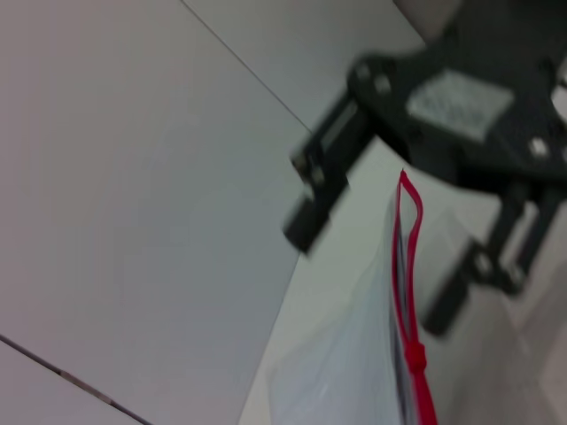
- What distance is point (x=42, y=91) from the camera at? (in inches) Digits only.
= 20.9
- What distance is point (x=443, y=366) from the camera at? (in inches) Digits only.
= 15.2
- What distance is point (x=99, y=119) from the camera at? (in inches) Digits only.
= 22.3
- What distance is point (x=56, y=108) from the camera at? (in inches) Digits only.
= 21.2
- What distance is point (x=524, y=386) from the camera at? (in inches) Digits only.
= 13.1
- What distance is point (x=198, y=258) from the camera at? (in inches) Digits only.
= 23.8
